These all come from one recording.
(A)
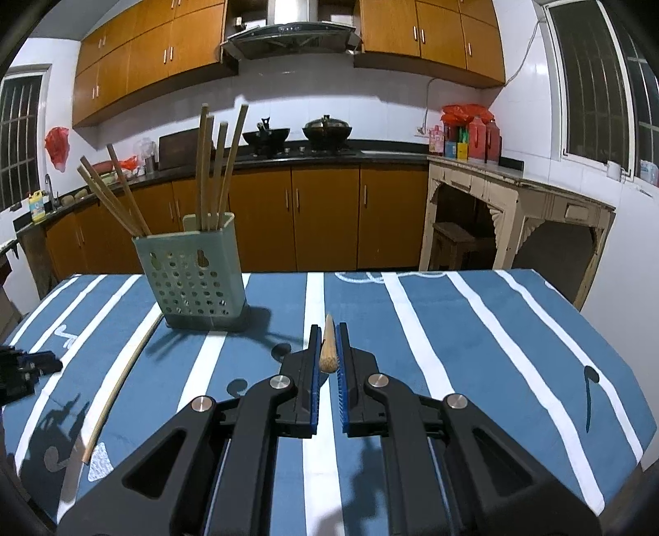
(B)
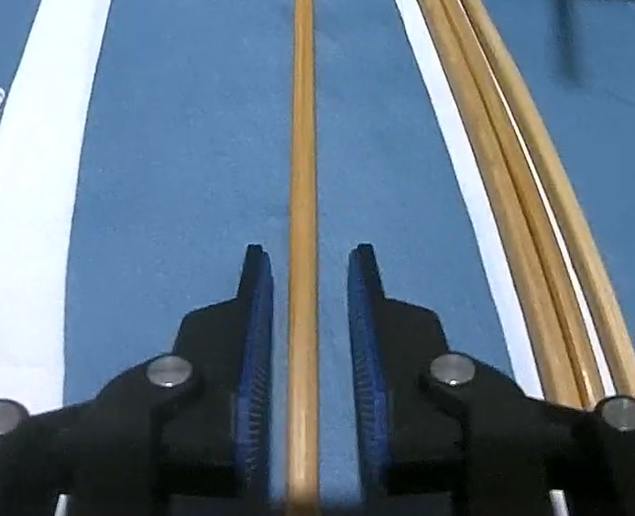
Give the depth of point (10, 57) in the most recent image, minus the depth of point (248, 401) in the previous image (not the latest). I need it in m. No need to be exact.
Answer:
0.1 m
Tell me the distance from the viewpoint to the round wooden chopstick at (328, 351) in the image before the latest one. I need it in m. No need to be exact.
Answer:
0.1 m
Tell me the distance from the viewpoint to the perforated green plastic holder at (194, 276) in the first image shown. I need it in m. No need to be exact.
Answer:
0.3 m
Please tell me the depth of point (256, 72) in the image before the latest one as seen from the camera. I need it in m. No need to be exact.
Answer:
1.4 m
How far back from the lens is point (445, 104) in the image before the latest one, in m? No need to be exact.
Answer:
1.6 m
